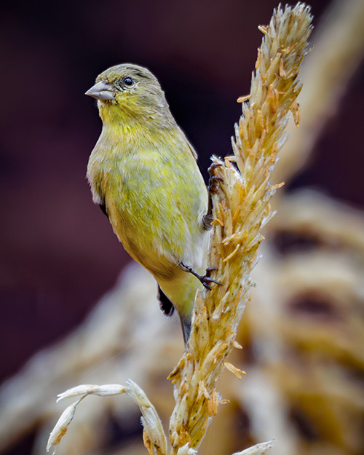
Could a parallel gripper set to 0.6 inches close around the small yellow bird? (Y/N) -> N.
